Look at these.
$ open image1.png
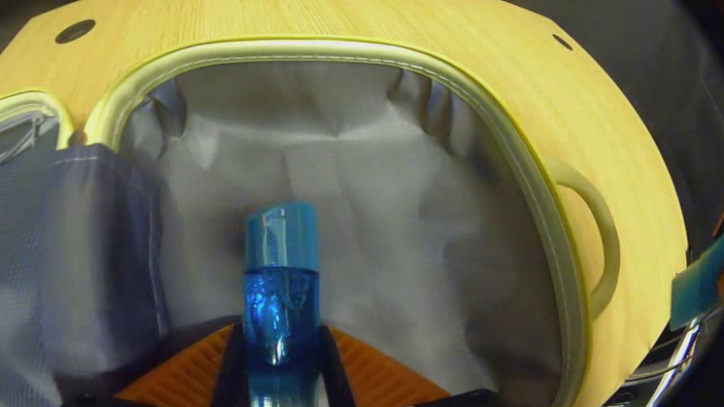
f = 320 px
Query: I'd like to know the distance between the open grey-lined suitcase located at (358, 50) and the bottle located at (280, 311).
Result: 16.8 cm
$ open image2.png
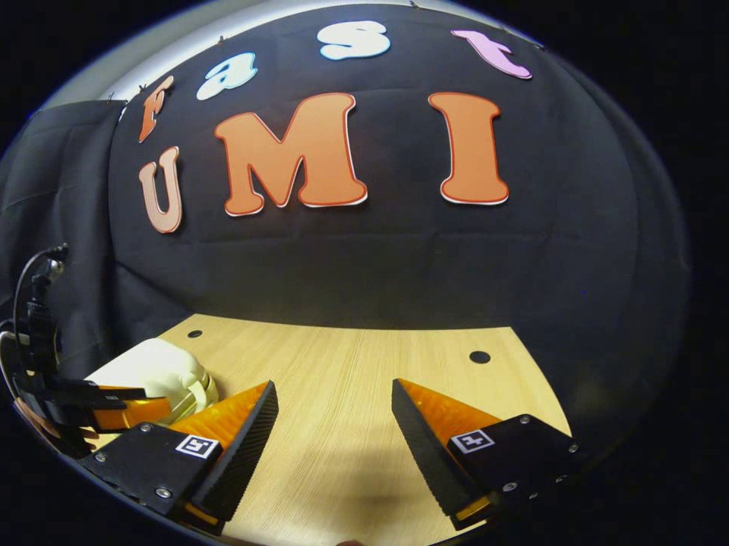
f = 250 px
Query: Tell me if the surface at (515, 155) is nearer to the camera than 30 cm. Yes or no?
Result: no
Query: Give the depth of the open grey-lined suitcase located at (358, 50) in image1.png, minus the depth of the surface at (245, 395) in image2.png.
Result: 5.7 cm
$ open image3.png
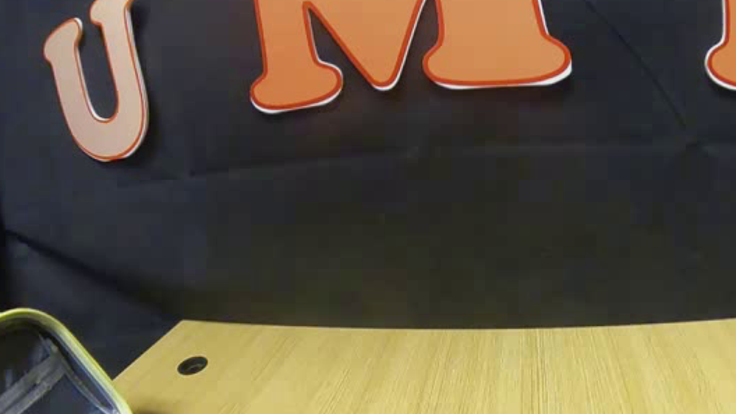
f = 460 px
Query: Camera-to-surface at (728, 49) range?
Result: 31.7 cm
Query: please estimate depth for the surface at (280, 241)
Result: 59.9 cm
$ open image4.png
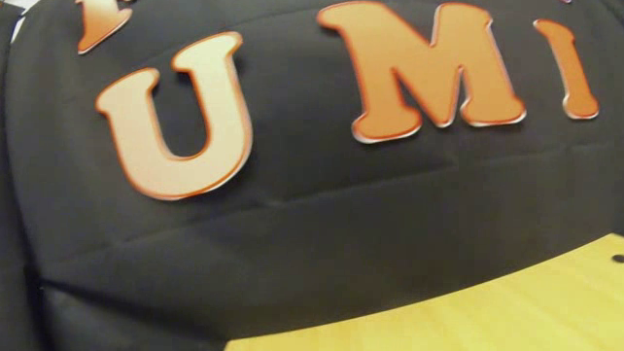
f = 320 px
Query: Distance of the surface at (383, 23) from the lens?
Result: 52.9 cm
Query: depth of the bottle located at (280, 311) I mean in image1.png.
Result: 12.0 cm
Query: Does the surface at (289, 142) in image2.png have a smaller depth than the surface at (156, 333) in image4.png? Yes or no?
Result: yes
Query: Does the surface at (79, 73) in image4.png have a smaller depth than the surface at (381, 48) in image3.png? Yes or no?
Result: no
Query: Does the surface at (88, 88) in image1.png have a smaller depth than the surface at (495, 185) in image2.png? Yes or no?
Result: yes
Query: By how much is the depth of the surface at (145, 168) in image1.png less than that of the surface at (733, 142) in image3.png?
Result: 21.5 cm
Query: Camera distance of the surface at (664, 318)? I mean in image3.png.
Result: 49.6 cm
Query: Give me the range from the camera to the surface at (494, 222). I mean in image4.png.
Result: 60.0 cm
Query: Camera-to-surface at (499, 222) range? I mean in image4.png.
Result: 60.1 cm
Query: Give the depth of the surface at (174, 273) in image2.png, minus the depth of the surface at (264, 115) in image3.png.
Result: 12.0 cm
